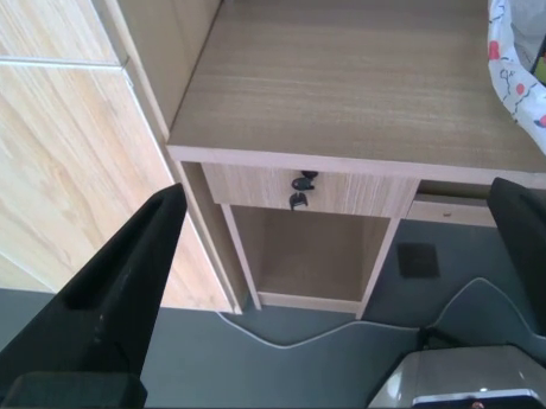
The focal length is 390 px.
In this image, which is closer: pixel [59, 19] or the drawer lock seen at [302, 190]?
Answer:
pixel [59, 19]
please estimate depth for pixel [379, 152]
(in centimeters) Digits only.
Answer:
46.8
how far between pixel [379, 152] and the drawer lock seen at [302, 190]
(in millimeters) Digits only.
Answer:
111
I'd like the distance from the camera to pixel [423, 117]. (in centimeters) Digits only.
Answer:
49.7
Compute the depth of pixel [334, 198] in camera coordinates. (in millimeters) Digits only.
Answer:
560
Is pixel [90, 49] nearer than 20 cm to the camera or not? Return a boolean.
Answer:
False
